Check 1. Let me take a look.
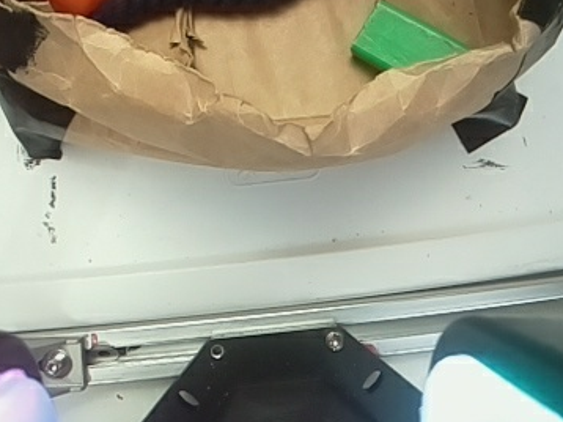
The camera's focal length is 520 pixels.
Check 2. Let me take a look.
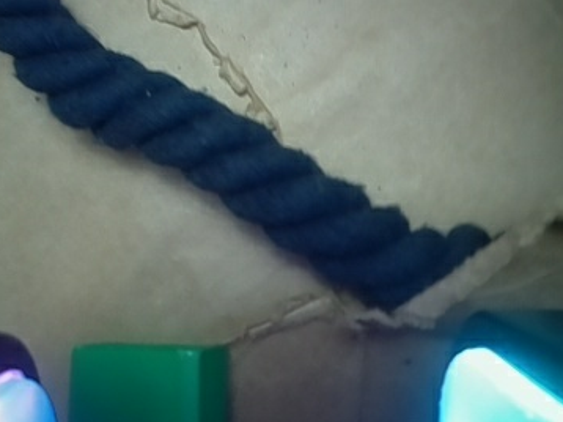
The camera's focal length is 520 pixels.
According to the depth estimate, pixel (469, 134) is 11.3 cm from the camera.
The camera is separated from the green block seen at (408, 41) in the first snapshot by 26.2 cm.
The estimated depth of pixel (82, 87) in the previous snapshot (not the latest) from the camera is 16.0 cm.
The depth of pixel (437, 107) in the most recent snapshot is 11.4 cm.
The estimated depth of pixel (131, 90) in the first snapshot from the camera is 15.4 cm.
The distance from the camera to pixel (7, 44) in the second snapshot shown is 9.8 cm.
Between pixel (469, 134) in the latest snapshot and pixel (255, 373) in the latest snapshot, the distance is 6.9 cm.
